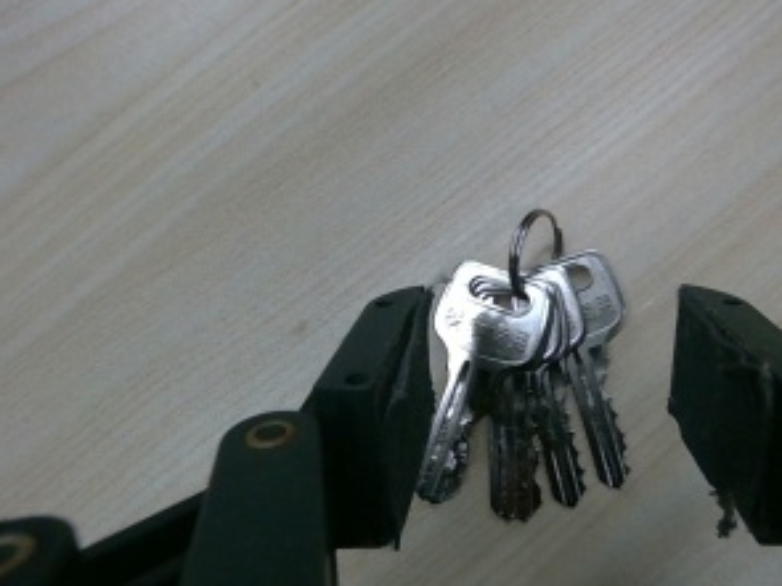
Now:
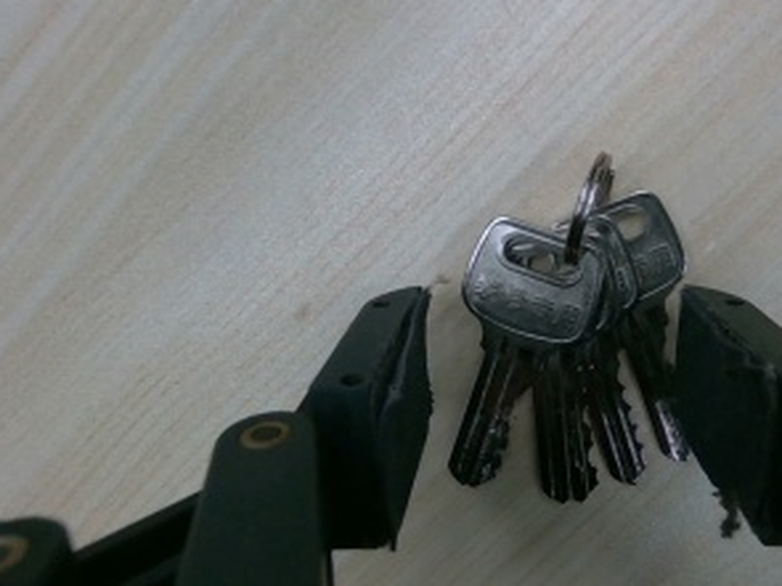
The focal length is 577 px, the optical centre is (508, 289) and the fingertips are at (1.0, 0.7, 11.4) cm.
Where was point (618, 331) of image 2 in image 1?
[564, 364]
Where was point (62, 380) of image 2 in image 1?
[78, 369]
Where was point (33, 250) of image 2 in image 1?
[84, 257]
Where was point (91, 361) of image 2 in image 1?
[109, 355]
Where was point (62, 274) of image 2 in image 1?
[104, 278]
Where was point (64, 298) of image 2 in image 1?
[100, 298]
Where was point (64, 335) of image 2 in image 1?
[93, 328]
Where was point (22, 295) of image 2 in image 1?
[64, 293]
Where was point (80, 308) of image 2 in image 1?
[112, 308]
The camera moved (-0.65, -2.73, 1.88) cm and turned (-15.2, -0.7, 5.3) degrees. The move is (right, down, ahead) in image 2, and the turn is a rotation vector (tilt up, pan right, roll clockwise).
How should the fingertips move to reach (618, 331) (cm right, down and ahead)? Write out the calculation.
In image 1: (564, 364)
Lens distortion: small
Corrected for the turn = (564, 364) rotated by (15.2, 0.7, -5.3) degrees = (571, 204)
Shift in y = 204 - 331 = -127 px
Pixels from centre = 204 - 289 = -85 px
Depth = (focal length · move down - pixels from centre · move ahead) / shift = (577 · (-2.73) - (-85) · 1.88) / (-127) = (-1575.21 - (-159.8)) / (-127) = -1415.41 / (-127) = 11.1 cm
Right of the camera = (x - centre x) · depth / focal length = (618 - 508) · 11.1 / 577 = 2.1 cm
Down from the camera = (y - centre y) · depth / focal length = (331 - 289) · 11.1 / 577 = 0.8 cm
Offset = (right, down, depth) - fingertips = (2.1, 0.8, 11.1) - (1.0, 0.7, 11.4) = (1.1, 0.1, -0.3) cm
If I closed now, would that point be between the fingertips? yes
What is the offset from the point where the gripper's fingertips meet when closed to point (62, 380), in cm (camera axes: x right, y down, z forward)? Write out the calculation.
In image 1: (78, 369)
Lens distortion: small
Corrected for the turn = (78, 369) rotated by (15.2, 0.7, -5.3) degrees = (95, 254)
Shift in y = 254 - 380 = -126 px
Pixels from centre = 254 - 289 = -35 px
Depth = (focal length · move down - pixels from centre · move ahead) / shift = (577 · (-2.73) - (-35) · 1.88) / (-126) = (-1575.21 - (-65.8)) / (-126) = -1509.41 / (-126) = 12.0 cm
Right of the camera = (x - centre x) · depth / focal length = (62 - 508) · 12.0 / 577 = -9.3 cm
Down from the camera = (y - centre y) · depth / focal length = (380 - 289) · 12.0 / 577 = 1.9 cm
Offset = (right, down, depth) - fingertips = (-9.3, 1.9, 12.0) - (1.0, 0.7, 11.4) = (-10.3, 1.2, 0.6) cm
If I closed now, would that point be between the fingertips? no
